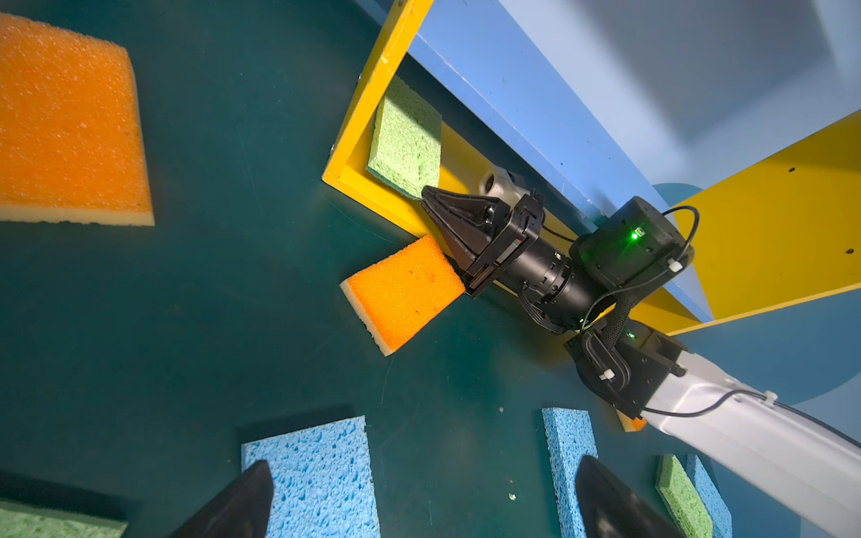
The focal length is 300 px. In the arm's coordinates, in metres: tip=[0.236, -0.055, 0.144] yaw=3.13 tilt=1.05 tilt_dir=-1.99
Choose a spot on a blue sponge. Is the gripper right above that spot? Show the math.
Blue sponge: pixel (312, 475)
Where the gripper would land: (306, 461)
Error right in the picture ≈ 0.005 m
Error up in the picture ≈ -0.007 m
Picture right, in the arm's axes = (cos(yaw), sin(yaw)) = (cos(3.13), sin(3.13)) = (-1.000, 0.012)
Picture up, in the arm's axes = (-sin(yaw), cos(yaw)) = (-0.012, -1.000)
Move = error right × picture right + error up × picture up = 0.005 × (-1.000, 0.012) + (-0.007) × (-0.012, -1.000) = (-0.005, 0.007) m
Goal = tip + move = (0.236, -0.055) + (-0.005, 0.007) = (0.231, -0.048) m
Distance to move = √((-0.005)² + 0.007²) = 0.009 m
Lined up (within 0.02 m)? 0.009 < 0.02, so yes
